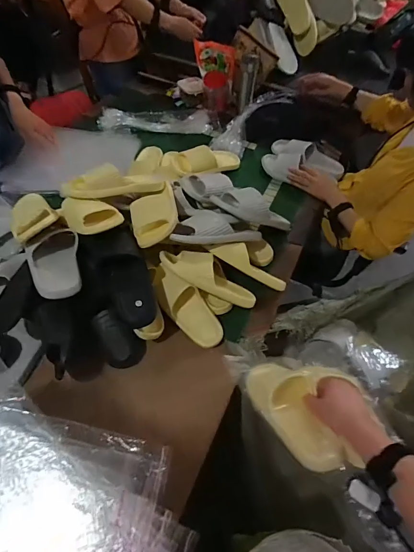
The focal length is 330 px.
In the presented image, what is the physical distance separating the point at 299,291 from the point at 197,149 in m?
0.649

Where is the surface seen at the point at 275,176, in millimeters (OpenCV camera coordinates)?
(242, -353, 1177)

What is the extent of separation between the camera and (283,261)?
98.3 cm

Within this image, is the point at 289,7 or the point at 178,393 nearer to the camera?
the point at 178,393

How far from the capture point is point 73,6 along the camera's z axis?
1368 mm

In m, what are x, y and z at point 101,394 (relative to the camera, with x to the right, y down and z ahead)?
(-0.240, 0.270, 0.757)

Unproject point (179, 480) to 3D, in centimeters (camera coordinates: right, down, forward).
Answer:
(-6.1, 45.2, 73.6)

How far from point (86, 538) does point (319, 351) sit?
730 millimetres

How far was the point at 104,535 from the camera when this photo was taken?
0.392 meters

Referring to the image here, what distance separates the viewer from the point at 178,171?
1.069m

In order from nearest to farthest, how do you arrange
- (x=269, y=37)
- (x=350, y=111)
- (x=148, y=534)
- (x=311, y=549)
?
(x=148, y=534)
(x=311, y=549)
(x=350, y=111)
(x=269, y=37)

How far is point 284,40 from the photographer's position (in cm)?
142.5

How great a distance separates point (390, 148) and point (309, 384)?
79.3 cm

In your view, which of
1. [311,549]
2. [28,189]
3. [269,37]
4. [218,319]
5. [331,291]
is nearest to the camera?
[311,549]

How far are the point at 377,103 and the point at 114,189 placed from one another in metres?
1.014

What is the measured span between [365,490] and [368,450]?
0.166 ft

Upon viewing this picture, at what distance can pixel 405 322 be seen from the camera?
102.0cm

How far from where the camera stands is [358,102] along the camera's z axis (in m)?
1.241

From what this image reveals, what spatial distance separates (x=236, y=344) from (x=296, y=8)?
4.949ft

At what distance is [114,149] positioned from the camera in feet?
4.304

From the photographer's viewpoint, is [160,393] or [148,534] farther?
[160,393]

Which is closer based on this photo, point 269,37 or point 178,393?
point 178,393

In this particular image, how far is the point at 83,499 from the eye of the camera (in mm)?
415
